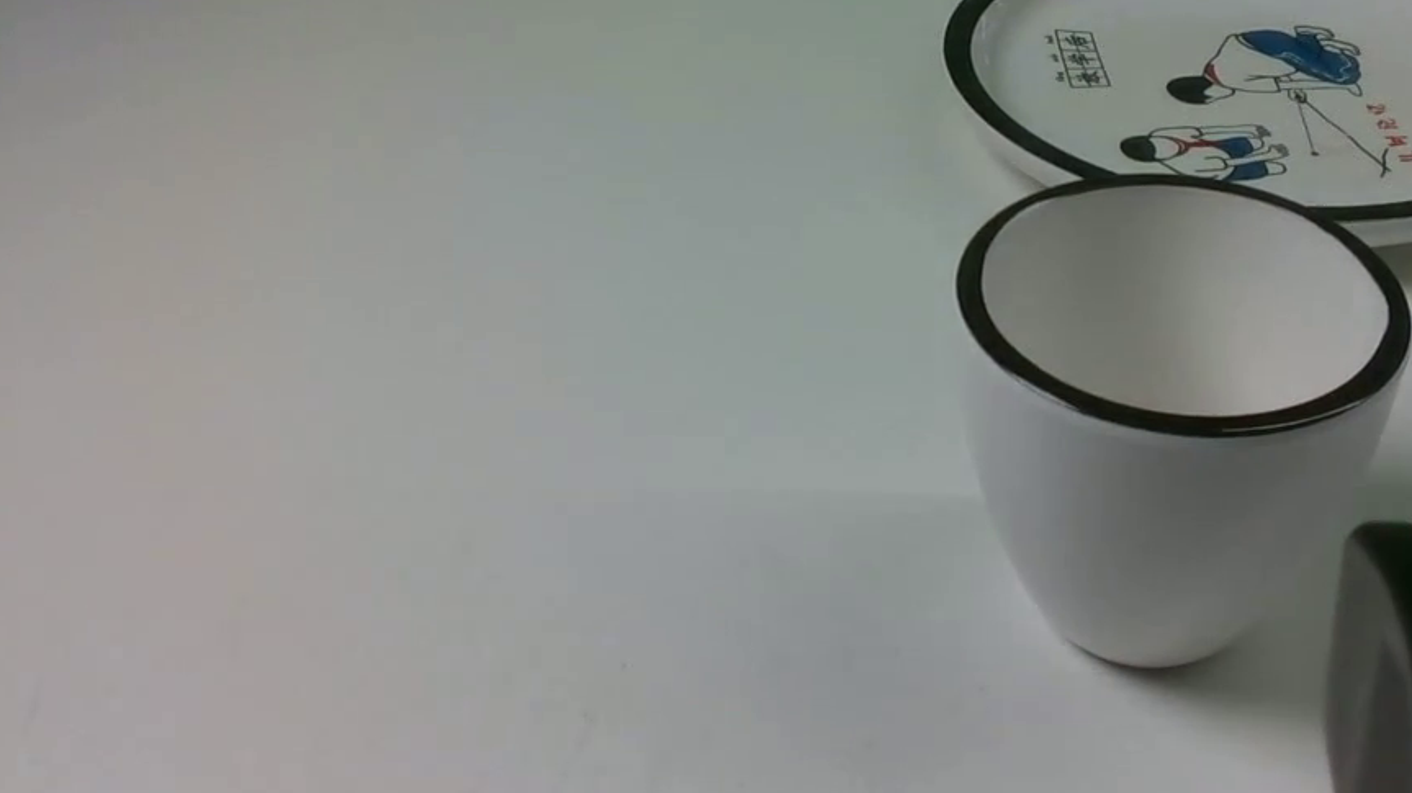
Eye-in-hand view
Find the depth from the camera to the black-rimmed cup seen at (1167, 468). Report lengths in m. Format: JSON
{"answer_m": 0.230}
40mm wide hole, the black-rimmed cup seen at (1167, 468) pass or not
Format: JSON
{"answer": false}
